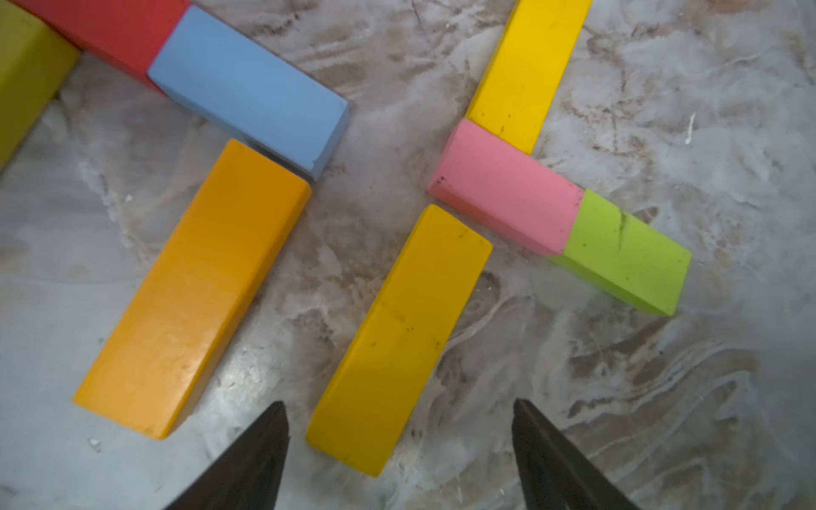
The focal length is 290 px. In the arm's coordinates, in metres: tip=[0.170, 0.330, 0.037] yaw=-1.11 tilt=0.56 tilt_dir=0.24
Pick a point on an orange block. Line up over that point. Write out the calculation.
Orange block: at (189, 291)
Going straight down, the gripper lands at: (401, 407)
Offset right in the image ≈ -0.070 m
Offset up in the image ≈ 0.038 m
Image right, in the arm's axes = (cos(yaw), sin(yaw)) = (cos(-1.11), sin(-1.11)) = (0.445, -0.896)
Image up, in the arm's axes = (-sin(yaw), cos(yaw)) = (0.896, 0.445)
Move = offset right × image right + offset up × image up = -0.070 × (0.445, -0.896) + 0.038 × (0.896, 0.445) = (0.003, 0.080) m
New position = tip + move = (0.170, 0.330) + (0.003, 0.080) = (0.173, 0.410) m
Distance to move = √(0.003² + 0.080²) = 0.080 m
Lined up to begin with (within 0.02 m)? 0.080 ≥ 0.02, so no
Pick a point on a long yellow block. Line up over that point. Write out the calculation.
Long yellow block: at (398, 340)
Going straight down, the gripper lands at: (401, 407)
Offset right in the image ≈ -0.001 m
Offset up in the image ≈ 0.022 m
Image right, in the arm's axes = (cos(yaw), sin(yaw)) = (cos(-1.11), sin(-1.11)) = (0.445, -0.896)
Image up, in the arm's axes = (-sin(yaw), cos(yaw)) = (0.896, 0.445)
Move = offset right × image right + offset up × image up = -0.001 × (0.445, -0.896) + 0.022 × (0.896, 0.445) = (0.019, 0.011) m
New position = tip + move = (0.170, 0.330) + (0.019, 0.011) = (0.189, 0.341) m
Distance to move = √(0.019² + 0.011²) = 0.022 m
Lined up to begin with (within 0.02 m)? 0.022 ≥ 0.02, so no
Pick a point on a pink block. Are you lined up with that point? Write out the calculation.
Pink block: at (502, 185)
Going straight down, the gripper lands at: (401, 407)
Offset right in the image ≈ 0.040 m
Offset up in the image ≈ 0.077 m
Image right, in the arm's axes = (cos(yaw), sin(yaw)) = (cos(-1.11), sin(-1.11)) = (0.445, -0.896)
Image up, in the arm's axes = (-sin(yaw), cos(yaw)) = (0.896, 0.445)
Move = offset right × image right + offset up × image up = 0.040 × (0.445, -0.896) + 0.077 × (0.896, 0.445) = (0.087, -0.002) m
New position = tip + move = (0.170, 0.330) + (0.087, -0.002) = (0.257, 0.328) m
Distance to move = √(0.087² + (-0.002)²) = 0.087 m
Lined up (within 0.02 m)? 0.087 ≥ 0.02, so no
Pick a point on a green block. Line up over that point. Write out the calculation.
Green block: at (627, 252)
Going straight down, the gripper lands at: (401, 407)
Offset right in the image ≈ 0.097 m
Offset up in the image ≈ 0.054 m
Image right, in the arm's axes = (cos(yaw), sin(yaw)) = (cos(-1.11), sin(-1.11)) = (0.445, -0.896)
Image up, in the arm's axes = (-sin(yaw), cos(yaw)) = (0.896, 0.445)
Move = offset right × image right + offset up × image up = 0.097 × (0.445, -0.896) + 0.054 × (0.896, 0.445) = (0.092, -0.063) m
New position = tip + move = (0.170, 0.330) + (0.092, -0.063) = (0.262, 0.267) m
Distance to move = √(0.092² + (-0.063)²) = 0.112 m
Lined up to begin with (within 0.02 m)? 0.112 ≥ 0.02, so no
